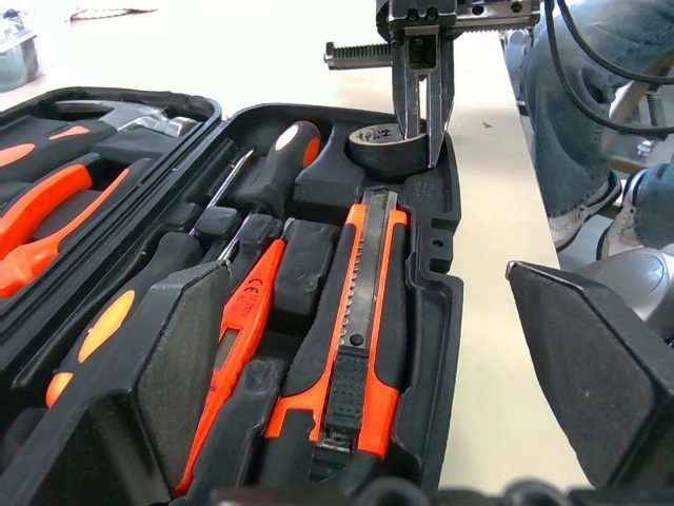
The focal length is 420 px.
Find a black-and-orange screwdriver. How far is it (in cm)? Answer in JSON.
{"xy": [333, 413], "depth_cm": 12.6}
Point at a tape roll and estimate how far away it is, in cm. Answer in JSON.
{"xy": [380, 148], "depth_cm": 22.4}
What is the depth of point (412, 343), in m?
0.150
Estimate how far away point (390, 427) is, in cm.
12.7
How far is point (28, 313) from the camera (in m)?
0.150
